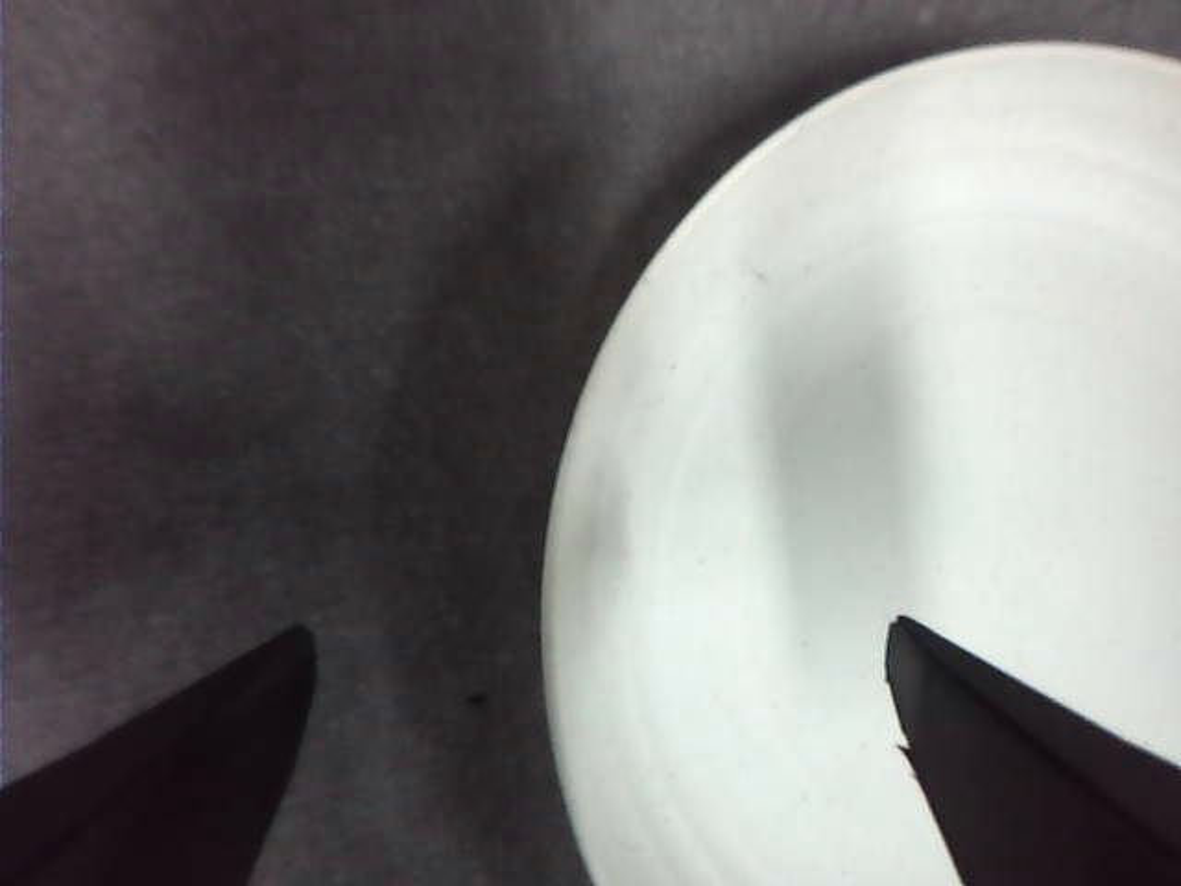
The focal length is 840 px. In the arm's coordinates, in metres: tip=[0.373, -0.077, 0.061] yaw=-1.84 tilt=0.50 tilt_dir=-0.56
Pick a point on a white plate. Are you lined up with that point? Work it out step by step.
White plate: pixel (882, 388)
Going straight down, the gripper lands at: (593, 632)
Error right in the picture ≈ 0.062 m
Error up in the picture ≈ 0.046 m
Picture right, in the arm's axes = (cos(yaw), sin(yaw)) = (cos(-1.84), sin(-1.84)) = (-0.266, -0.964)
Picture up, in the arm's axes = (-sin(yaw), cos(yaw)) = (0.964, -0.266)
Move = error right × picture right + error up × picture up = 0.062 × (-0.266, -0.964) + 0.046 × (0.964, -0.266) = (0.028, -0.072) m
Goal = tip + move = (0.373, -0.077) + (0.028, -0.072) = (0.401, -0.149) m
Length of the move = √(0.028² + (-0.072)²) = 0.077 m
Lined up (within 0.02 m)? 0.077 ≥ 0.02, so no
